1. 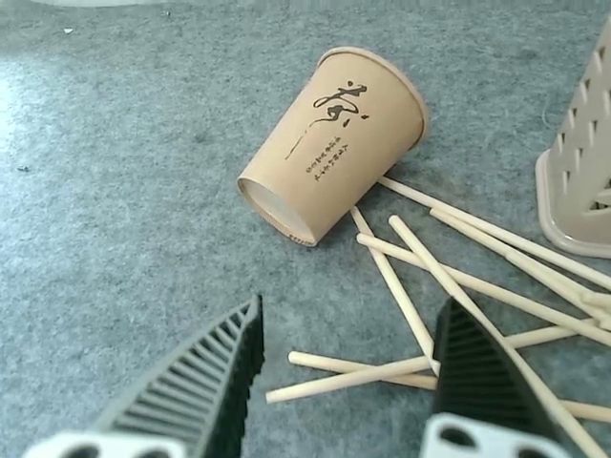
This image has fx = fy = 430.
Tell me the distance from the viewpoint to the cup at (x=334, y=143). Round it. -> Maybe 19 cm.
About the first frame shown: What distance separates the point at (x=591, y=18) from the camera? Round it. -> It's roughly 28 cm from the lens.
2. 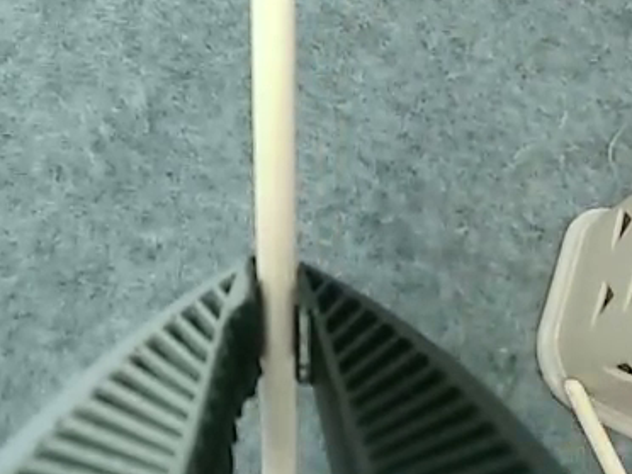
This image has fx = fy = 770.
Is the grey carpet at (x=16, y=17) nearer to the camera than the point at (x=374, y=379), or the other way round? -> Closer: the point at (x=374, y=379)
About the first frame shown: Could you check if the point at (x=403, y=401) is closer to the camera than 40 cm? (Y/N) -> Y
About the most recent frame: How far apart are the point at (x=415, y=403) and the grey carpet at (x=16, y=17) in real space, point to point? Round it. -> Roughly 21 cm.
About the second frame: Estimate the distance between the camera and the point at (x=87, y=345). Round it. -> Roughly 21 cm.
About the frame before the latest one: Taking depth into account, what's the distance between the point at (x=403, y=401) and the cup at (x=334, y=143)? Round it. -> Close to 11 cm.
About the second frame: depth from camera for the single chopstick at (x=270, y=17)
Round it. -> The single chopstick at (x=270, y=17) sits about 12 cm away.
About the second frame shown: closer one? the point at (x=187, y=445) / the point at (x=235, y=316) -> Looks like the point at (x=187, y=445).
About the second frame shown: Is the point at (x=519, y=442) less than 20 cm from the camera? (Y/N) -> Y
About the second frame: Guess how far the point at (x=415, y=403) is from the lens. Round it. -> 10 cm, roughly.
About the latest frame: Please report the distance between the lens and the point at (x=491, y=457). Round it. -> 9 cm or so.
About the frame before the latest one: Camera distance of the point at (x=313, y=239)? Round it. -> It's 20 cm away.
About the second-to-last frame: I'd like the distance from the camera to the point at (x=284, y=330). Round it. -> About 20 cm from the camera.
